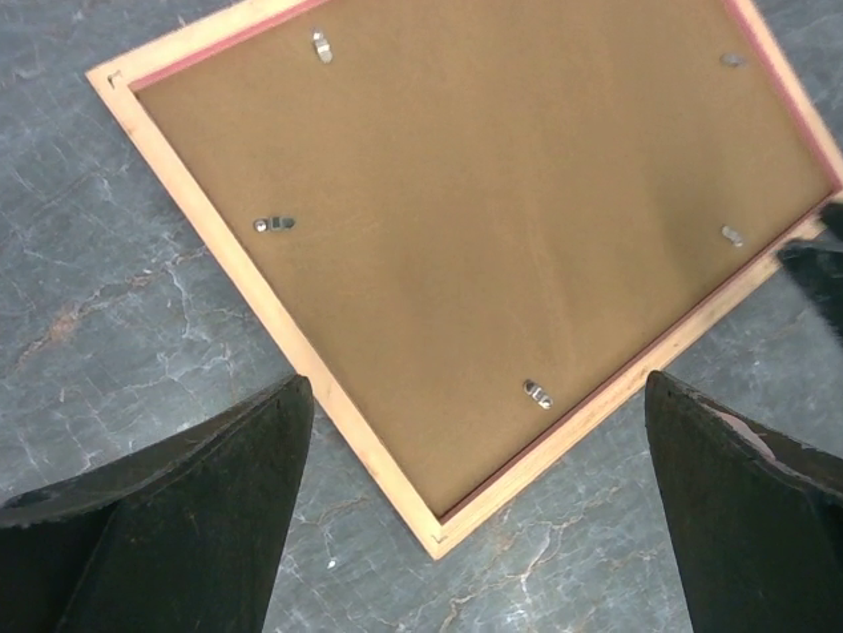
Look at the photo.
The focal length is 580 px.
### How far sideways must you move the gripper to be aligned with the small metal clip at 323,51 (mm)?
94 mm to the left

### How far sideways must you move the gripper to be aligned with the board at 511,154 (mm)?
22 mm to the right

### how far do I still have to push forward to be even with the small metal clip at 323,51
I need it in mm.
around 268 mm

